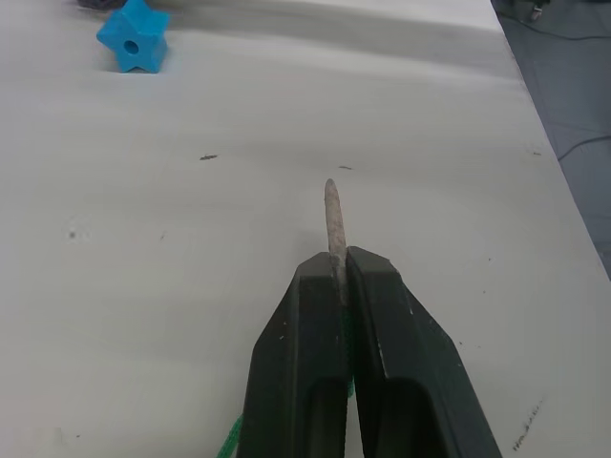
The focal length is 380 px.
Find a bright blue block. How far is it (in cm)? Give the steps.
Position in the image: (132, 32)
Edge pixels: (98, 33), (163, 37)
Span in pixels = sqrt((163 - 98)**2 + (37 - 33)**2) = 65 px
True span ~ 3.2 cm
Depth = focal length * true span / span in pixels = 380 * 3.2 / 65 = 18.7 cm
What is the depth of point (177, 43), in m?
0.23
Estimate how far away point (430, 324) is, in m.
0.07
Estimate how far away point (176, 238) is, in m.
0.14
